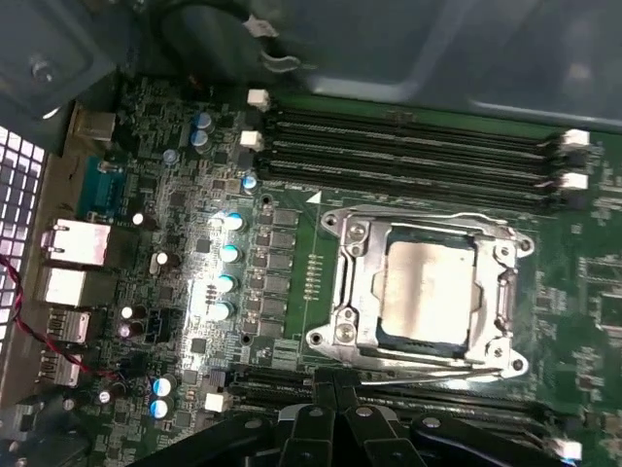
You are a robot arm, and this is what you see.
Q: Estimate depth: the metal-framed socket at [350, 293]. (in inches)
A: 7.0 inches
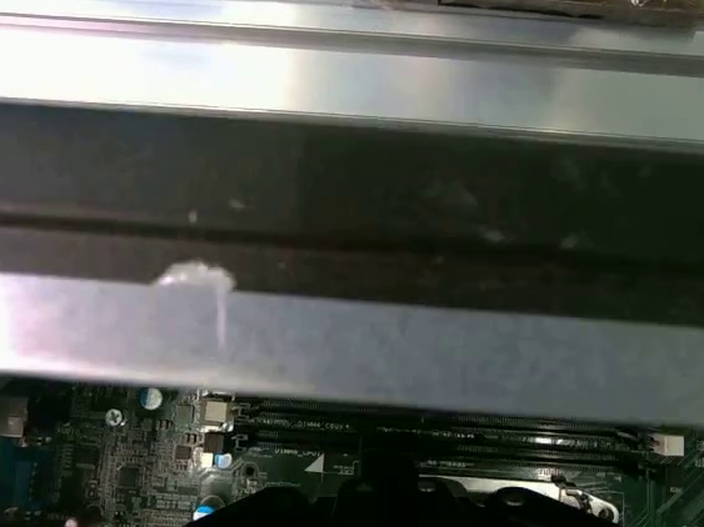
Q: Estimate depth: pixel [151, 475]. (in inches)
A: 7.0 inches
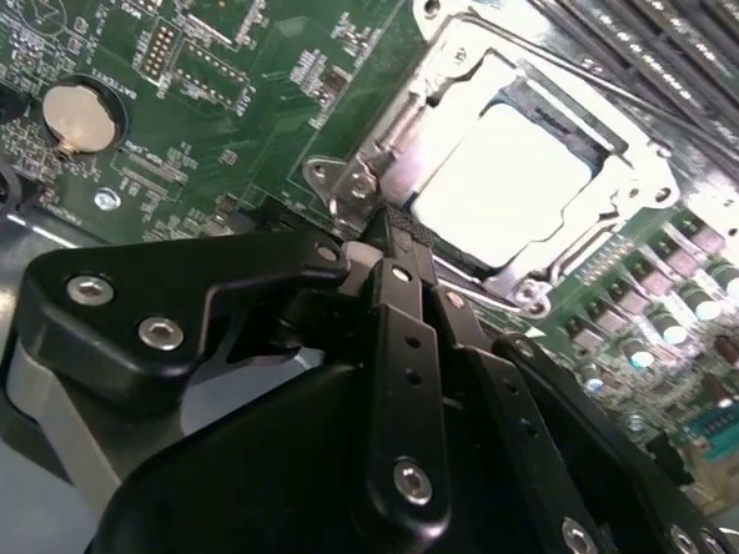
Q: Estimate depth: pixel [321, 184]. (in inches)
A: 6.2 inches
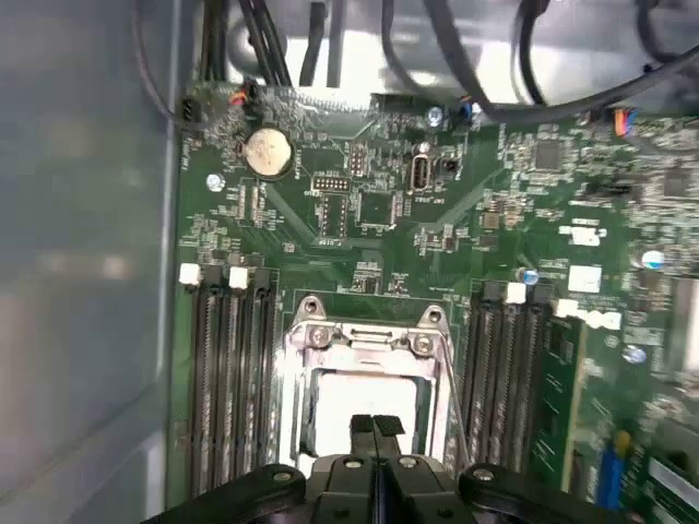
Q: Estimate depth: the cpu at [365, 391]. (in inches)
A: 7.6 inches
